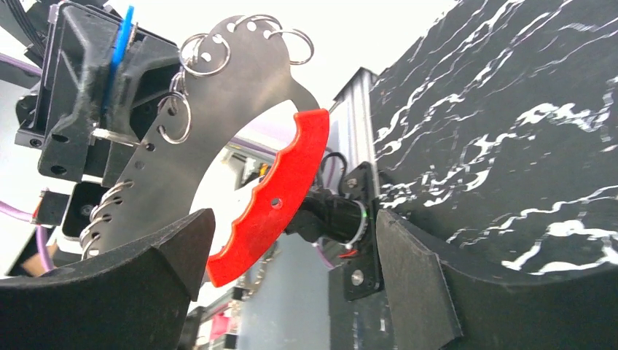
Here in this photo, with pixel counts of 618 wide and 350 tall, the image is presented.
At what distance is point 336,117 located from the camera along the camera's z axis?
2.151ft

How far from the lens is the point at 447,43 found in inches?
16.44

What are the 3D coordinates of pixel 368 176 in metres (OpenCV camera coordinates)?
(0.086, -0.002, 0.465)

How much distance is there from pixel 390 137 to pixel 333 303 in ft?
0.824

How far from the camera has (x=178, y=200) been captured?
0.521 ft

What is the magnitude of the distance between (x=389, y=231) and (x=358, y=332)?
30.9cm

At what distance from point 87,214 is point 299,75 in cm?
48.6

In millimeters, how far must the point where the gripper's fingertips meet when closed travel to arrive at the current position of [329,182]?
421

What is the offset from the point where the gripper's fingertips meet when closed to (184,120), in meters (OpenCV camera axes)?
(-0.052, -0.045, 0.001)

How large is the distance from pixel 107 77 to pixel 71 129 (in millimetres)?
60

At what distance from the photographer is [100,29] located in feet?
0.468

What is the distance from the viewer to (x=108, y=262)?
0.268ft

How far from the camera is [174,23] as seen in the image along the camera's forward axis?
0.547 metres

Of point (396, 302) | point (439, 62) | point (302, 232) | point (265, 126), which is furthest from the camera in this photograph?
point (265, 126)

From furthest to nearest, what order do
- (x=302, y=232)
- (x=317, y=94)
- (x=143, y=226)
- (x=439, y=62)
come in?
(x=317, y=94) > (x=439, y=62) > (x=302, y=232) > (x=143, y=226)

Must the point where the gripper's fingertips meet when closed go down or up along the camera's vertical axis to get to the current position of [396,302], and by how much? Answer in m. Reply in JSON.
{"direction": "down", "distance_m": 0.028}

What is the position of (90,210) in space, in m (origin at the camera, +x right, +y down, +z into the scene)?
(-0.157, 0.023, 0.224)

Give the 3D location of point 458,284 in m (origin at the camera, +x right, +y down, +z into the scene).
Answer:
(0.033, 0.023, 0.069)

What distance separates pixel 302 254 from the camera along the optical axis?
0.578 metres

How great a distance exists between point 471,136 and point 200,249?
30.4 cm

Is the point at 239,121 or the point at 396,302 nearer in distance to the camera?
the point at 396,302

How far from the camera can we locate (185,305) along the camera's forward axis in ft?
0.376

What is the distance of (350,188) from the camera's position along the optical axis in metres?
0.495

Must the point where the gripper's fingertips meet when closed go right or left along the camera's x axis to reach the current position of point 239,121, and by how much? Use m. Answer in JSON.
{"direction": "left", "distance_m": 0.027}

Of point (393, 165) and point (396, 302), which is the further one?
point (393, 165)
